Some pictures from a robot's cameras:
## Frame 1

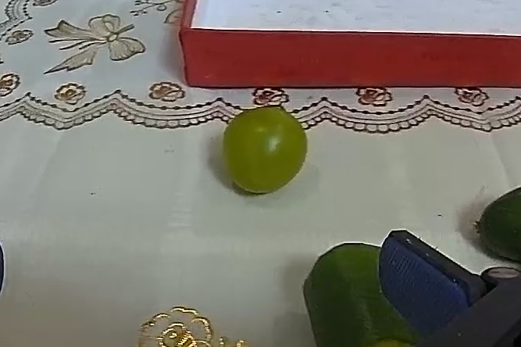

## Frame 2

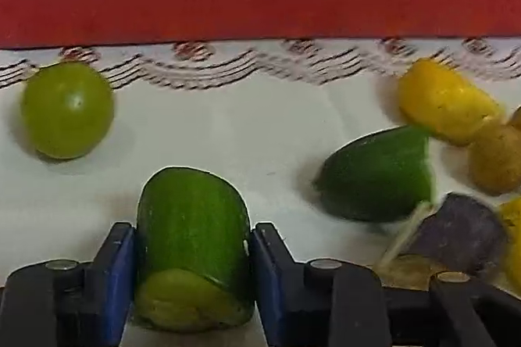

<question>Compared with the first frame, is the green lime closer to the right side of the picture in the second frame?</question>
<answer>no</answer>
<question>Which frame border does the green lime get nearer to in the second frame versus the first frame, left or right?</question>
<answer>left</answer>
